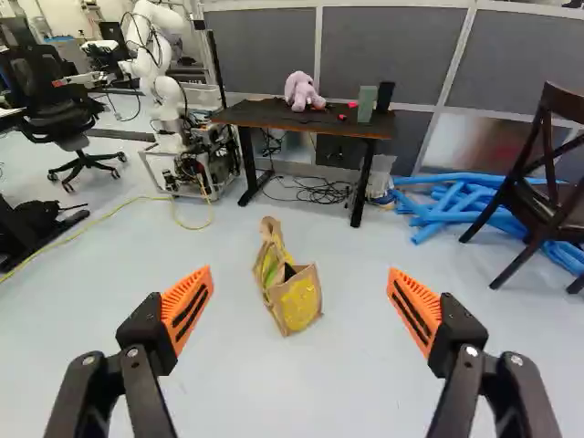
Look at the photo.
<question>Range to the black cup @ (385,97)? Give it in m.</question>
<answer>1.306 meters</answer>
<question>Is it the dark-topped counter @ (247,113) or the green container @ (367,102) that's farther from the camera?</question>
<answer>the dark-topped counter</answer>
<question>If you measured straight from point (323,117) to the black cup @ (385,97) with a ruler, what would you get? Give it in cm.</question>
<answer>38.5 centimeters</answer>
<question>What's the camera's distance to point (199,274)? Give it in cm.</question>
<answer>16.2 centimeters</answer>
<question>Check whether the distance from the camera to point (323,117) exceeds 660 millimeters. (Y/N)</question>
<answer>Y</answer>
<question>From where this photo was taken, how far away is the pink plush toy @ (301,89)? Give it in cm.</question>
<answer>139.2 centimeters</answer>
